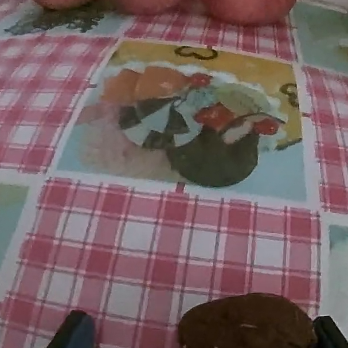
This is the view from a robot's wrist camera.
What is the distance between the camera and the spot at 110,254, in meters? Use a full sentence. The spot at 110,254 lies at roughly 0.136 meters from the camera.
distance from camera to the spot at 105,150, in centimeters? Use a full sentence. From the lens, the spot at 105,150 is about 16.7 centimeters away.
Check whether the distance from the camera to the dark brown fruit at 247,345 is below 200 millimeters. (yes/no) Yes
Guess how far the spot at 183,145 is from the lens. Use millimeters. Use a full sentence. The camera is separated from the spot at 183,145 by 168 millimeters.
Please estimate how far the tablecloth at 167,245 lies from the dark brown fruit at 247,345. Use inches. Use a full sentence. The straight-line distance between the tablecloth at 167,245 and the dark brown fruit at 247,345 is 2.2 inches.
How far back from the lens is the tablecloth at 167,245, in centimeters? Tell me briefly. The depth of the tablecloth at 167,245 is 13.8 centimeters.
